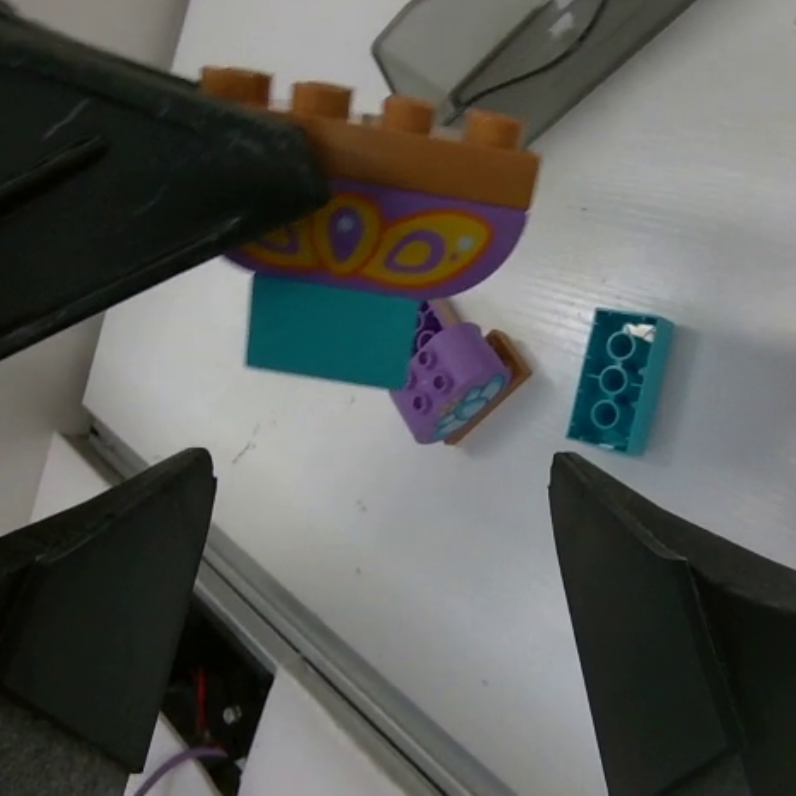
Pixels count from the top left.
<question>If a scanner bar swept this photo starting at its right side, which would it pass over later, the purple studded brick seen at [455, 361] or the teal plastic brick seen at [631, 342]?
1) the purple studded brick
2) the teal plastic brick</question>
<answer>1</answer>
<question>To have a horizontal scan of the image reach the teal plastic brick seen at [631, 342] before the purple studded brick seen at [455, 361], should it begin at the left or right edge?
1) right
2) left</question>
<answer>1</answer>
